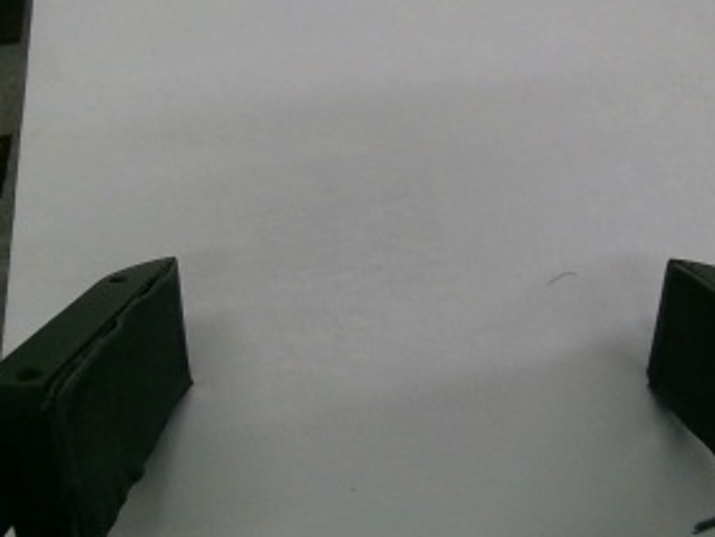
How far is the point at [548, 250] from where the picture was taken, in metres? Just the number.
0.111
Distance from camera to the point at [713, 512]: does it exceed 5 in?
no
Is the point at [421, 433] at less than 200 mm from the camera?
yes
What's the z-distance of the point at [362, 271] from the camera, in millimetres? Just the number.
111
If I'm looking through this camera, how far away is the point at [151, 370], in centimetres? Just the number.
8.0
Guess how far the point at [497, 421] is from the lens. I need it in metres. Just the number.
0.098
